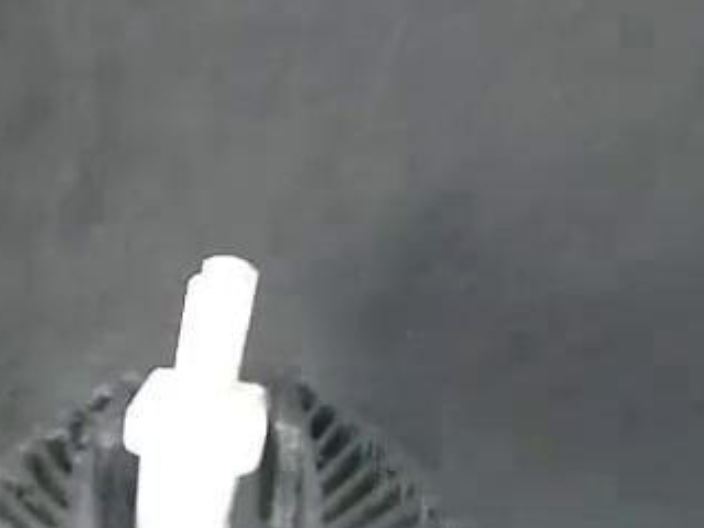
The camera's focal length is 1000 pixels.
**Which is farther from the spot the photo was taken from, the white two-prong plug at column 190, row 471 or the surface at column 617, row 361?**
Farther: the surface at column 617, row 361

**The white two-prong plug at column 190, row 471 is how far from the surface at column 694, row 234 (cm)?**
Somewhere around 9.4 centimetres.

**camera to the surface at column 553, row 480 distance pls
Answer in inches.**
Maybe 6.6 inches.

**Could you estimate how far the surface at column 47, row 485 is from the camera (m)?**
I'd estimate 0.104 metres.

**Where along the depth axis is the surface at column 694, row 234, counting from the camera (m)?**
Somewhere near 0.166 metres.

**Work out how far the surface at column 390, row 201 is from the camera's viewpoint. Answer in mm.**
Depth: 162 millimetres.

